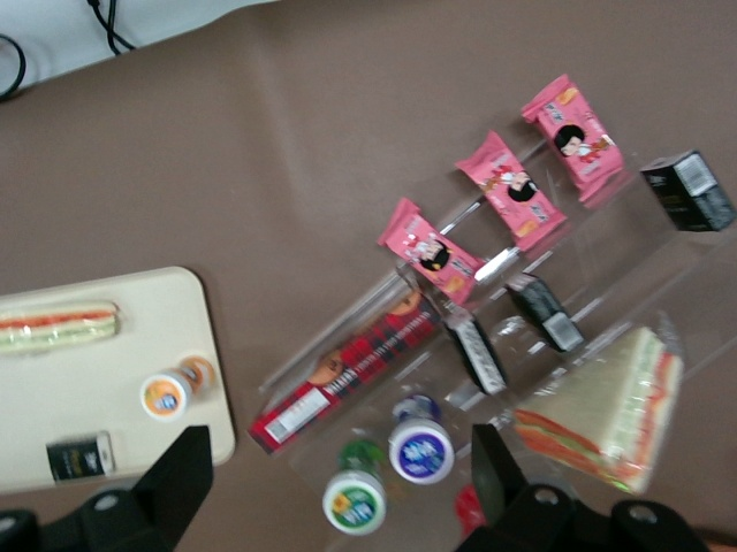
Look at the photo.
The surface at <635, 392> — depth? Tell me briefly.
344 millimetres from the camera.
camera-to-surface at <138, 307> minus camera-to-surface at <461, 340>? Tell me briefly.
Something like 157 millimetres.
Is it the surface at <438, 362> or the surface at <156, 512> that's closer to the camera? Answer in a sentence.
It looks like the surface at <156, 512> is nearer.
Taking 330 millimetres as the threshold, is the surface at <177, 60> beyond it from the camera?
yes
